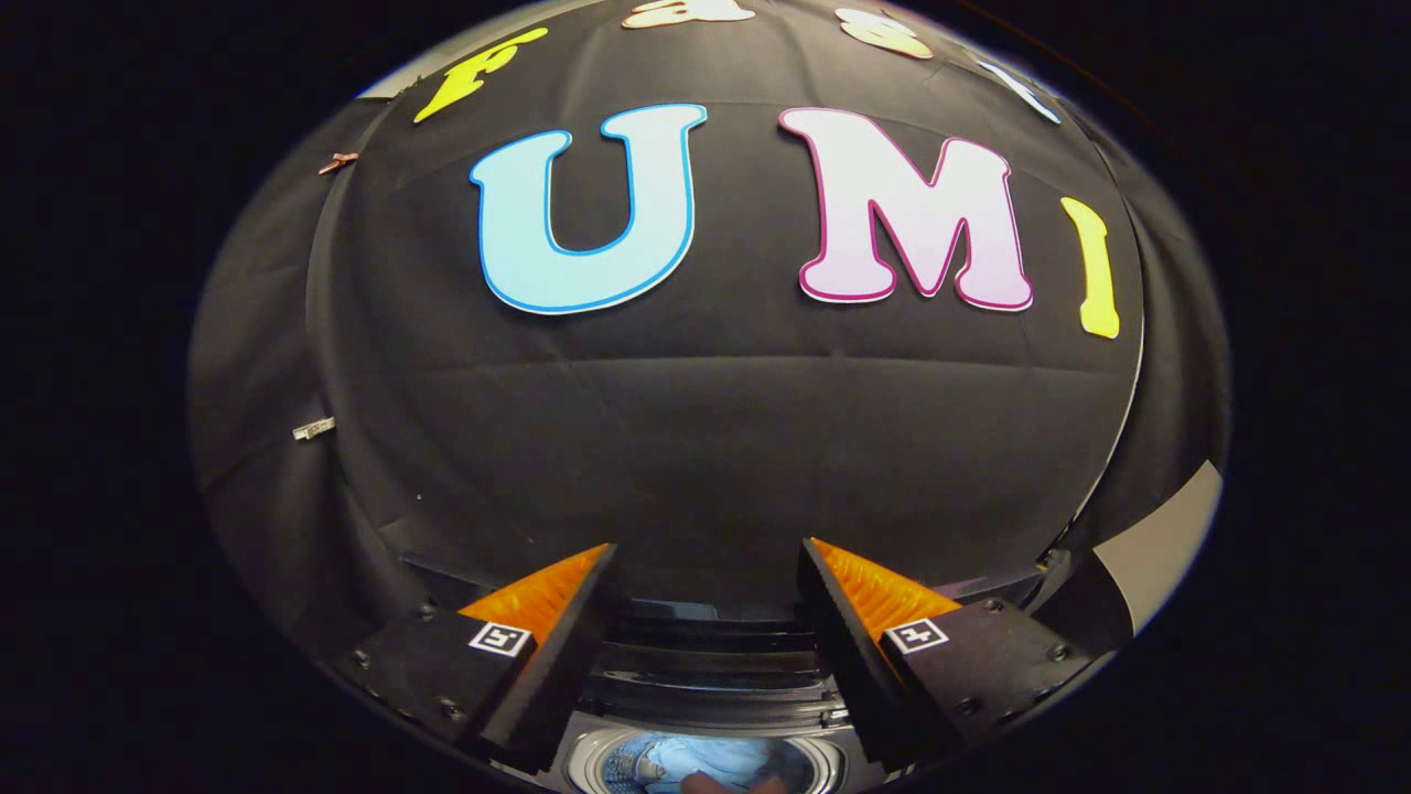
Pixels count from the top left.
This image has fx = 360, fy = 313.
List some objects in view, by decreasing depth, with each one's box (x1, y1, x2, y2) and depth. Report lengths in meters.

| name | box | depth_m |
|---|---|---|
| blue letter U | [470, 104, 707, 314] | 0.371 |
| pink letter M | [779, 108, 1033, 311] | 0.314 |

